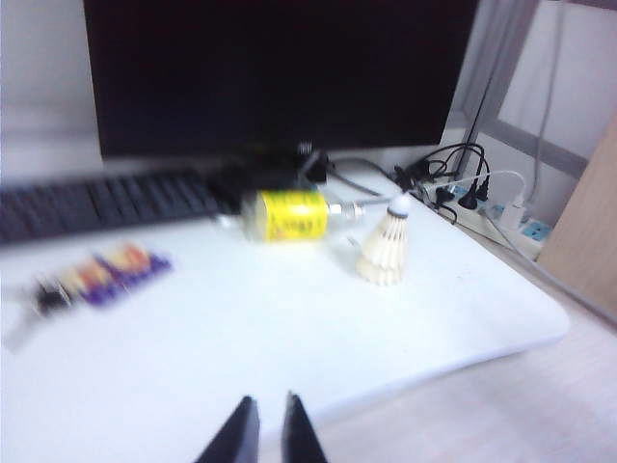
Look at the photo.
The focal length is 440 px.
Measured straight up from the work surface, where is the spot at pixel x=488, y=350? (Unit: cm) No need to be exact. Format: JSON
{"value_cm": 0}
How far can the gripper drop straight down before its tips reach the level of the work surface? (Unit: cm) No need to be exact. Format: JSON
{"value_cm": 24}
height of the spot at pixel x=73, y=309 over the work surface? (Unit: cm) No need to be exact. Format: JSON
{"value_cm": 0}
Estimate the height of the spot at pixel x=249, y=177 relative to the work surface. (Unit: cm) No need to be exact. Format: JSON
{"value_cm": 3}
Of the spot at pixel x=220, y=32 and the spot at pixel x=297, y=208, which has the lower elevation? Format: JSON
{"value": "spot at pixel x=297, y=208"}
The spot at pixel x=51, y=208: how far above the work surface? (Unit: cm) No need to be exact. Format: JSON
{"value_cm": 2}
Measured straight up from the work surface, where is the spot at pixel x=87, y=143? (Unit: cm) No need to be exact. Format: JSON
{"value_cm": 6}
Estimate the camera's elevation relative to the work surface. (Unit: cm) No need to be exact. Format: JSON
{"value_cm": 32}
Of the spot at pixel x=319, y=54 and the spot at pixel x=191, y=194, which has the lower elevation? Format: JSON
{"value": "spot at pixel x=191, y=194"}
